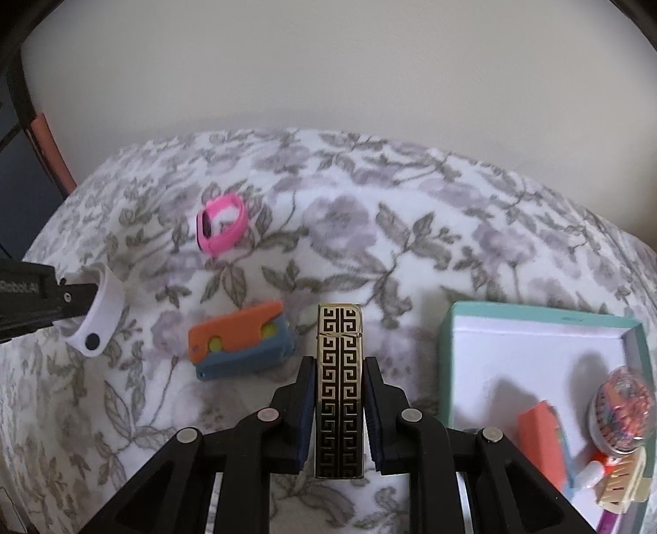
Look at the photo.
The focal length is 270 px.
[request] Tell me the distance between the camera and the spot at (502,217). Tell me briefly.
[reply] Maybe 9.2 inches.
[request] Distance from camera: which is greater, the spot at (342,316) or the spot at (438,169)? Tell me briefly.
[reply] The spot at (438,169) is farther.
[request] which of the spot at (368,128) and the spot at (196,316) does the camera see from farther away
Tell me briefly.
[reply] The spot at (368,128) is deeper.
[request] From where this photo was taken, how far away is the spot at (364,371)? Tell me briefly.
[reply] About 4.2 inches from the camera.
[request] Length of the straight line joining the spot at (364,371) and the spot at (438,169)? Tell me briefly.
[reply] It comes to 10.4 inches.
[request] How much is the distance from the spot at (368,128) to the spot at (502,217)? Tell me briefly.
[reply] Somewhere around 8.6 inches.
